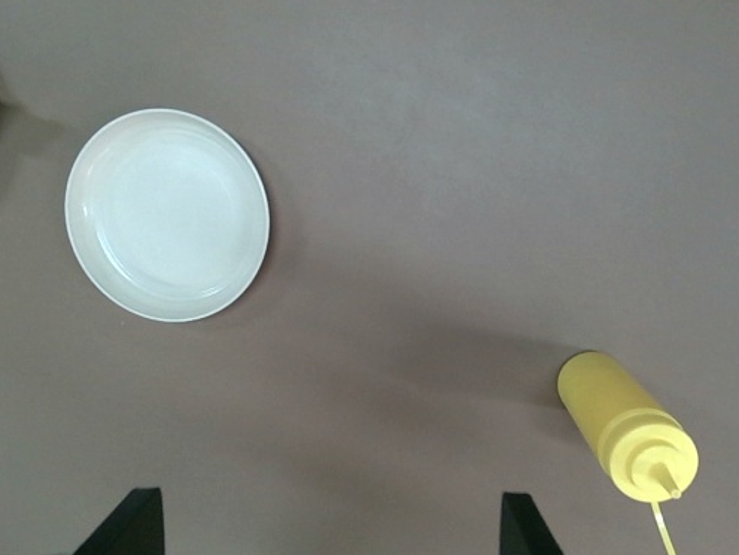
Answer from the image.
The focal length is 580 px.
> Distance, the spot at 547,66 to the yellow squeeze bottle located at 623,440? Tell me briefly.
Close to 0.325 m.
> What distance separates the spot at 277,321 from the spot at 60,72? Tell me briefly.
0.316 m or so.
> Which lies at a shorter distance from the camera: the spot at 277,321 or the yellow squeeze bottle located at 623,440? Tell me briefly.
The yellow squeeze bottle located at 623,440, it seems.
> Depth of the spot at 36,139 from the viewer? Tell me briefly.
About 0.569 m from the camera.
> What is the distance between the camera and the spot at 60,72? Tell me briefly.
0.556 m.
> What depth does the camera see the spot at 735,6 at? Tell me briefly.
Maybe 0.493 m.
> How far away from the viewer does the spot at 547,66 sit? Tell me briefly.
It's roughly 0.515 m from the lens.
